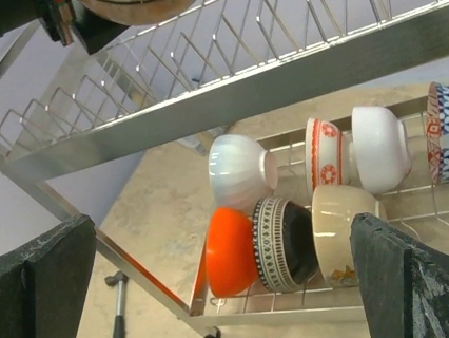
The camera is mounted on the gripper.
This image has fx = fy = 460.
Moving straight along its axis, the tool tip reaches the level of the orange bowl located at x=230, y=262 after 7 in.
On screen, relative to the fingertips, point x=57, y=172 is higher.
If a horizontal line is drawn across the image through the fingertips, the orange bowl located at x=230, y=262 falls below it.
